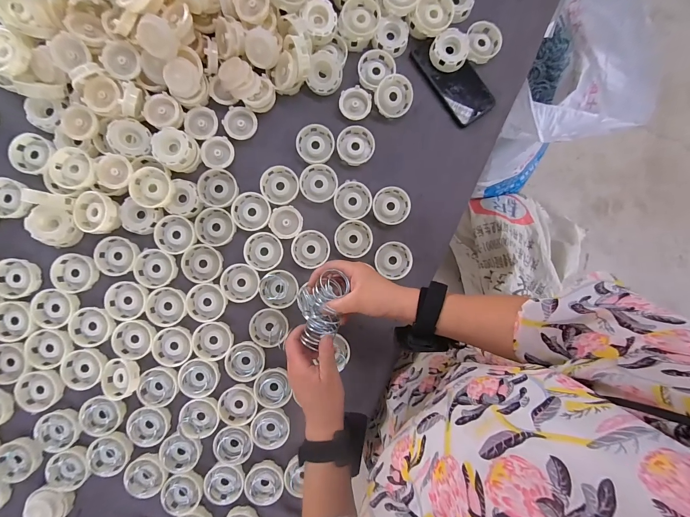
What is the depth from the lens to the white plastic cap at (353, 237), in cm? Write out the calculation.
Opposite edges: (334, 239), (373, 239)
Physical size across the view ≈ 6.6 cm
Size in pixels = 373 - 334 = 39 px
Focal length ≈ 300 px
Depth = focal length * physical size / size in pixels = 300 * 6.6 / 39 = 50.8 cm
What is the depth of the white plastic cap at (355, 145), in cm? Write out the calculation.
Opposite edges: (355, 125), (355, 166)
Physical size across the view ≈ 6.9 cm
Size in pixels = 166 - 125 = 41 px
Depth = focal length * physical size / size in pixels = 300 * 6.9 / 41 = 50.5 cm
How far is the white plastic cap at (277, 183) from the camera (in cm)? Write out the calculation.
Opposite edges: (259, 185), (299, 185)
Physical size across the view ≈ 6.6 cm
Size in pixels = 299 - 259 = 40 px
Depth = focal length * physical size / size in pixels = 300 * 6.6 / 40 = 49.5 cm
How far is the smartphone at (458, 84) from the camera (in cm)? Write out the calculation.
Opposite edges: (415, 40), (473, 122)
Physical size across the view ≈ 16.9 cm
Size in pixels = sqrt((473 - 415)^2 + (122 - 40)^2) = 100 px
Depth = focal length * physical size / size in pixels = 300 * 16.9 / 100 = 50.7 cm
